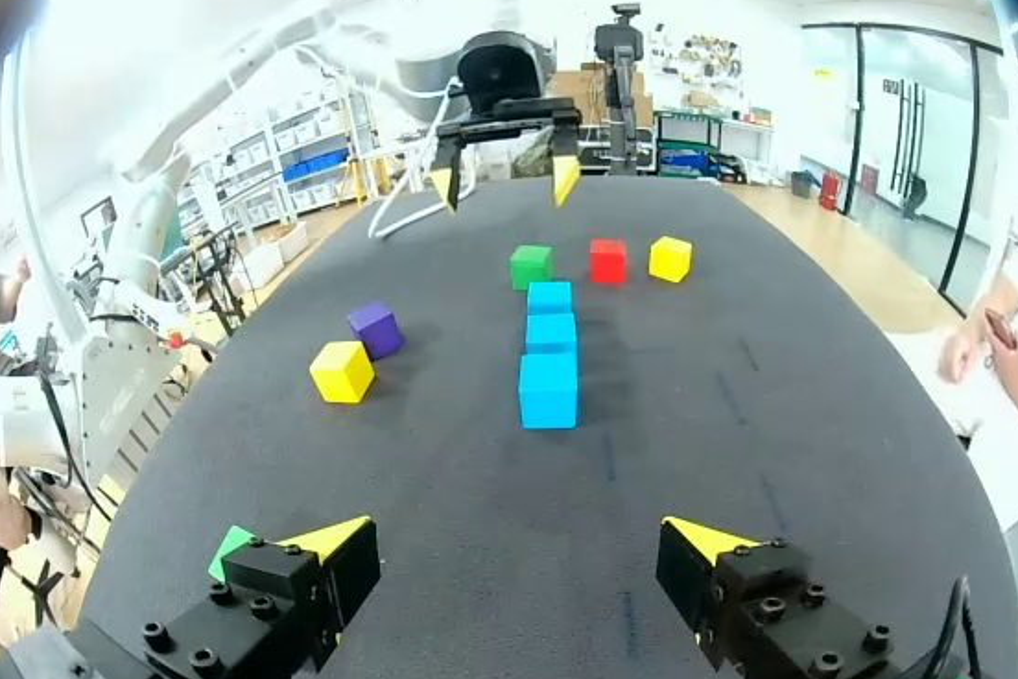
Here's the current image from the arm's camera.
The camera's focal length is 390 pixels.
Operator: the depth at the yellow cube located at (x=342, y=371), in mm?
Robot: 226 mm.
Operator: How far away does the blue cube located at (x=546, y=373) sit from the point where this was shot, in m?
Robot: 0.206 m.
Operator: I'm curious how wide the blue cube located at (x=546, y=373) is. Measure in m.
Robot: 0.029 m.
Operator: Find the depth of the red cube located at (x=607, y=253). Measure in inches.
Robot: 12.5 in.
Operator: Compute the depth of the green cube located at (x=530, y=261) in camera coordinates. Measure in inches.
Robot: 12.4 in.
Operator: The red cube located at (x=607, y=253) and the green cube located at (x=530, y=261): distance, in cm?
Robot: 6.7 cm.
